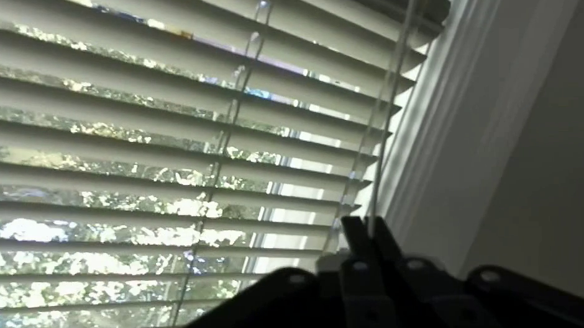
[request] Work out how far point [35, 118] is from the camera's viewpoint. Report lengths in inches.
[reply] That's 10.7 inches.
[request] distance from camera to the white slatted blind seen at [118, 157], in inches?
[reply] I'd estimate 11.1 inches.
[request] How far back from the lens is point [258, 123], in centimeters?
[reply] The depth is 32.6 centimeters.
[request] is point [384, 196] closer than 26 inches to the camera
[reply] yes
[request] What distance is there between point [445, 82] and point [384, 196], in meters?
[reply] Just about 0.096 meters.
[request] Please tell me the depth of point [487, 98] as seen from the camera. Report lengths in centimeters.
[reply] Somewhere near 33.7 centimeters.
